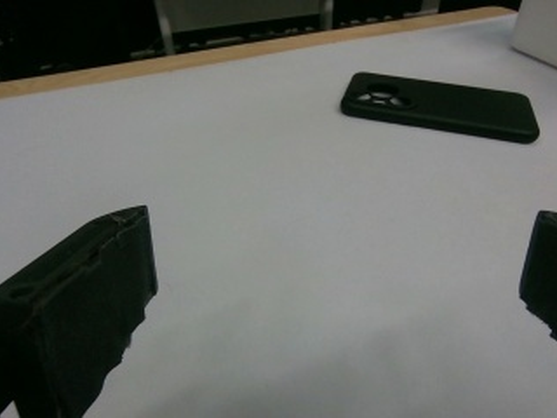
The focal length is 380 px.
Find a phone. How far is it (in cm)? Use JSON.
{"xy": [463, 108], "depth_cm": 32.5}
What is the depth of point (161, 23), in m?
1.51
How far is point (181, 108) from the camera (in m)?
0.34
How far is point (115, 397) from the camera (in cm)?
15.6
